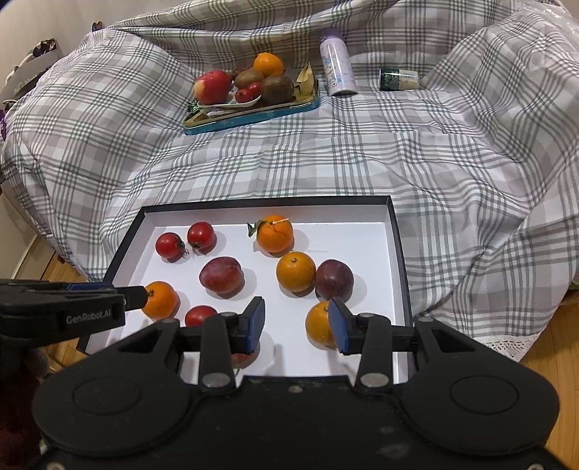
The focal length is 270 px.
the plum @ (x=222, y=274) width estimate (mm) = 45
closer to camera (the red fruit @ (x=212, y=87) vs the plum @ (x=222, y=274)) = plum
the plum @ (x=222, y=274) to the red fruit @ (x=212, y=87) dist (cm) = 41
